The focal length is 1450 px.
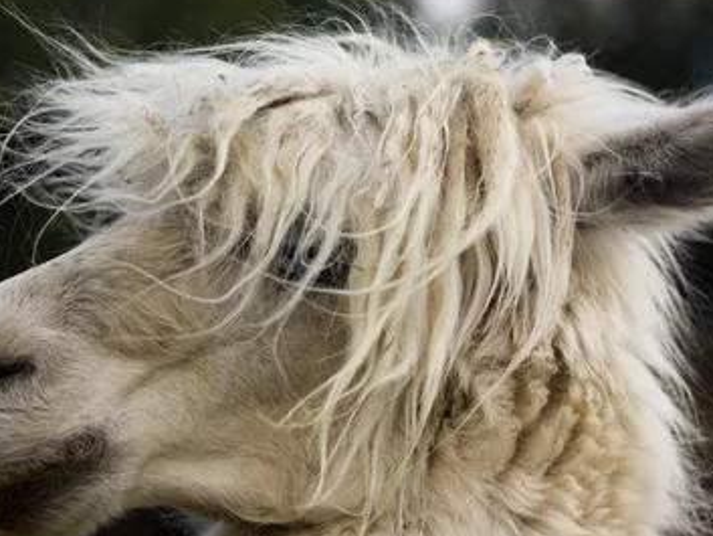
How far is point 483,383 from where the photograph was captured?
6.66 feet

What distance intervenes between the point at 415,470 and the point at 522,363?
0.21 m

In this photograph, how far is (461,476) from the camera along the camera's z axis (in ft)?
6.52

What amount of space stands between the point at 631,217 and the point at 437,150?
0.29 m

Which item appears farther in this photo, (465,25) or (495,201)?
(465,25)

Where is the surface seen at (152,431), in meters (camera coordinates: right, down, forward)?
(-0.28, 0.23, 2.00)

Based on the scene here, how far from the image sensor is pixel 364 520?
2003 mm

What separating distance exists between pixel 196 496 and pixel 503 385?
458mm

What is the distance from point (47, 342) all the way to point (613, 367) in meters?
0.80

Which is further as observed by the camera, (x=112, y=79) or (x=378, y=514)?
(x=112, y=79)

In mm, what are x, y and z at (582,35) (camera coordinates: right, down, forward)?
(2675, -2745, 17269)

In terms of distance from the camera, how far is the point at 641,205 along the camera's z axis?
2084mm

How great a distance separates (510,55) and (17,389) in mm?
1216

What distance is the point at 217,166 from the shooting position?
6.82 ft

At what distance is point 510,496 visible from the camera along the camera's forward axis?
1.97 meters

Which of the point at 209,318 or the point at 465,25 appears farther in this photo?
the point at 465,25

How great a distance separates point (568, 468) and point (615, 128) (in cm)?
51

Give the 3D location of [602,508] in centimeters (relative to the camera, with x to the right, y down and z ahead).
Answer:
(34, 34, 202)

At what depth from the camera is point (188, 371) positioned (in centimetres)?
204

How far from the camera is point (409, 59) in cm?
228

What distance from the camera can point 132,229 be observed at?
2.13 meters
